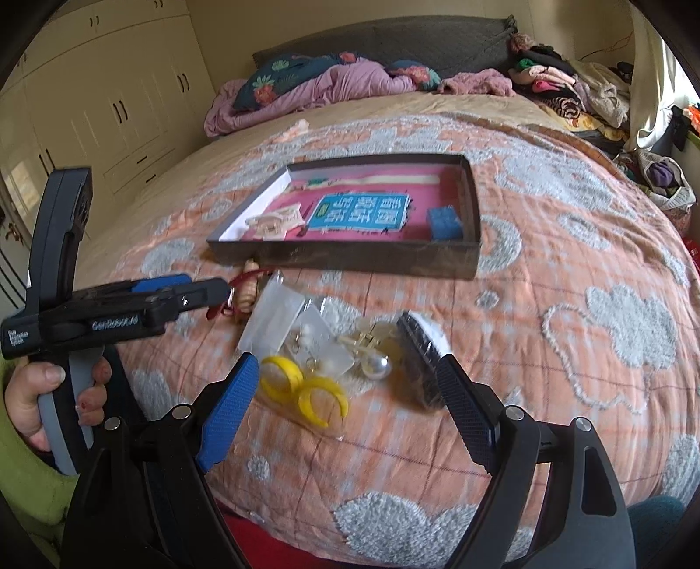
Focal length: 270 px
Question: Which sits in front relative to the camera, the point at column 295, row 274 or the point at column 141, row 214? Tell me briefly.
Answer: The point at column 295, row 274 is closest.

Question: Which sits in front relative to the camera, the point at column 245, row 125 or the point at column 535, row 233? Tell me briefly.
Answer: The point at column 535, row 233 is closest.

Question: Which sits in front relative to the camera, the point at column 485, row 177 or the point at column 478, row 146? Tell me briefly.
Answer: The point at column 485, row 177 is closest.

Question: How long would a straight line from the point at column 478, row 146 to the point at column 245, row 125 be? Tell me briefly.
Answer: Around 57.1 in, point to point.

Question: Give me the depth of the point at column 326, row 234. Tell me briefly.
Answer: It's 12.1 in away.

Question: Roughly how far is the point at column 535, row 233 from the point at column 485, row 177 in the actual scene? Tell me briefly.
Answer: Roughly 6.2 in.

